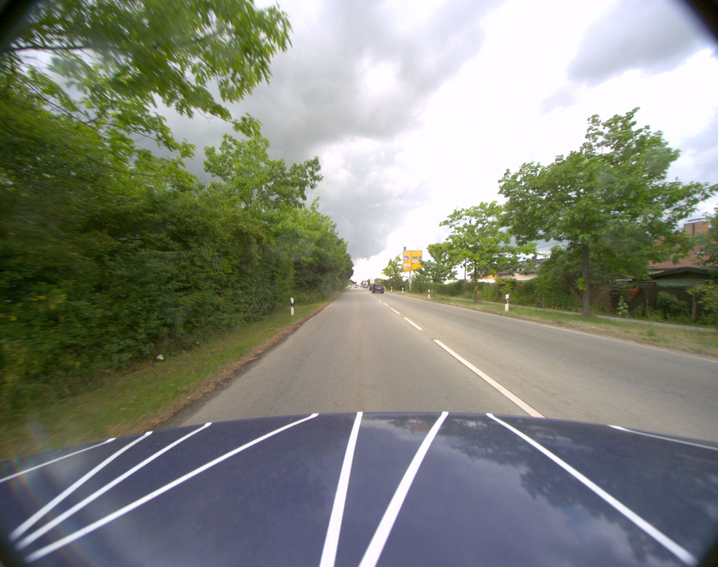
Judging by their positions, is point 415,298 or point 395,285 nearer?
point 415,298

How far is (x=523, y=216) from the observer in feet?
33.3

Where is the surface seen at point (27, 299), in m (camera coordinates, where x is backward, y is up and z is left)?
(-3.29, -0.17, 4.34)

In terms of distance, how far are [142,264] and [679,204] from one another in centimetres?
1604

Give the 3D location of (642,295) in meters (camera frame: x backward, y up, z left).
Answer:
(-13.24, -0.47, -14.82)

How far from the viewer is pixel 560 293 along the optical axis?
1813 cm

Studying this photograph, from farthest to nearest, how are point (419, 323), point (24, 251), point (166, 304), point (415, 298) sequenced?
point (415, 298) → point (419, 323) → point (166, 304) → point (24, 251)

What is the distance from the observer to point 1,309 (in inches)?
134

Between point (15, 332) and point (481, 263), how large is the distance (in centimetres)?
1966

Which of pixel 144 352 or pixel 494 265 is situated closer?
pixel 144 352

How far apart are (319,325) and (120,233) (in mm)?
6479

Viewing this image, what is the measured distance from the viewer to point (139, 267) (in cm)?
502

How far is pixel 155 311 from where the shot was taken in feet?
16.2

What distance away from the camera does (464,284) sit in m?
33.2

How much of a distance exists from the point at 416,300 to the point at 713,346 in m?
18.1

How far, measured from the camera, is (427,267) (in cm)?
2817

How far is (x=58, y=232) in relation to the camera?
396 cm

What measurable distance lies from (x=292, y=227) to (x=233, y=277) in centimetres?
371

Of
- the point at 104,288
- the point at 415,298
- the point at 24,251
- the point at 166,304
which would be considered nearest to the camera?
the point at 24,251

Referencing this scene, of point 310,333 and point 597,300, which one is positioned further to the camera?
point 597,300

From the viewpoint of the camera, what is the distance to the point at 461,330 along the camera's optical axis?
8628mm

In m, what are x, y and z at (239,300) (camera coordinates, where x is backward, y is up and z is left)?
(-8.68, -0.48, 4.18)

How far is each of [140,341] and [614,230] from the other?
12579mm
